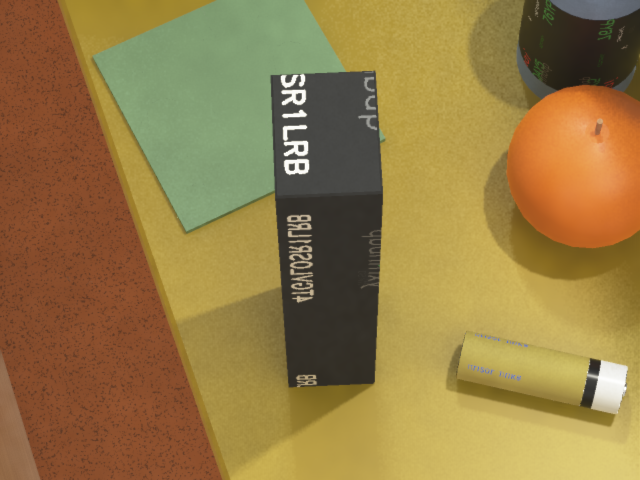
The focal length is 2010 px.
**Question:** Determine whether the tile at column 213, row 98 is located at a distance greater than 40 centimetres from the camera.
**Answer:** yep

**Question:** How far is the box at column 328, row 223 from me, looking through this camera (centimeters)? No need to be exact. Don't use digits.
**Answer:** seventy-one centimetres

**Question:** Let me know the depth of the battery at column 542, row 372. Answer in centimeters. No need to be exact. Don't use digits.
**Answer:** eighty-five centimetres

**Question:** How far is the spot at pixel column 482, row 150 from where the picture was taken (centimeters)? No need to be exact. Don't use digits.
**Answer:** ninety-one centimetres

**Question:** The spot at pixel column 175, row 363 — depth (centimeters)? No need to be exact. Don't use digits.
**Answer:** one hundred sixty-eight centimetres

